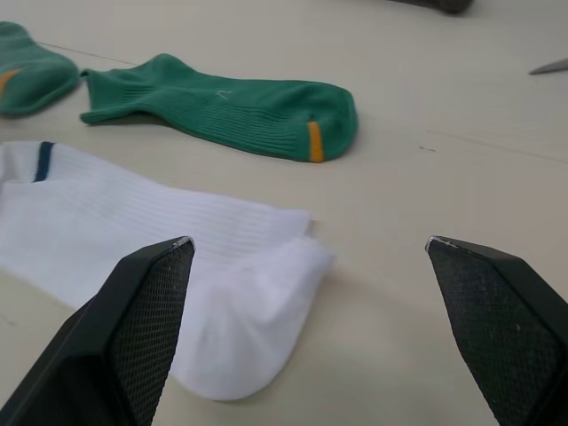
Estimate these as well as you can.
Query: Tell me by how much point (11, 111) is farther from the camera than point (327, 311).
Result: 106 mm
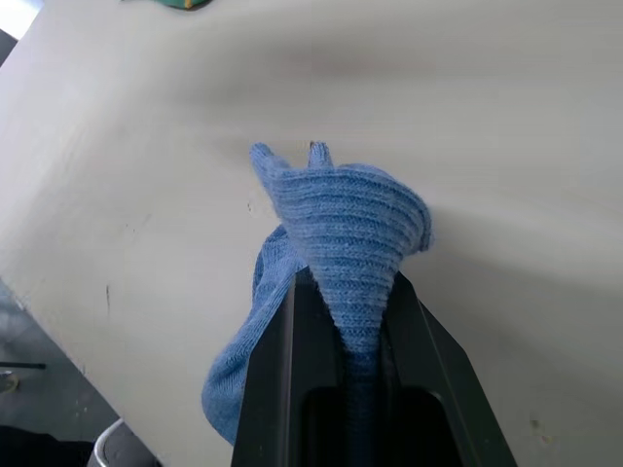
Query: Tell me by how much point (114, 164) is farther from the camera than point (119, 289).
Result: 61 mm
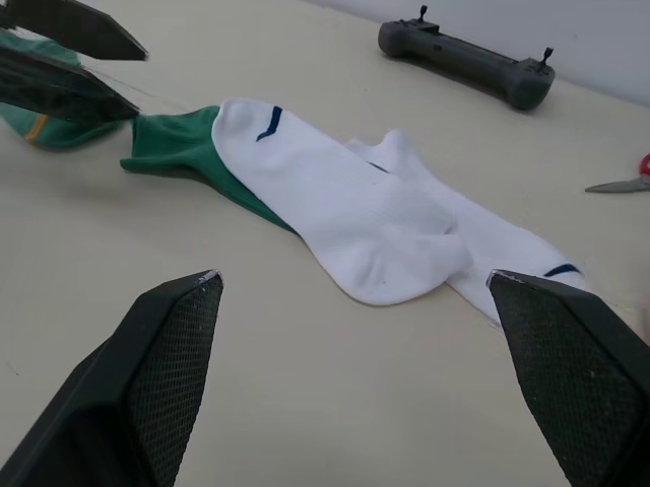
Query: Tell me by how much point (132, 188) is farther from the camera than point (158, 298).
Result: 180 mm
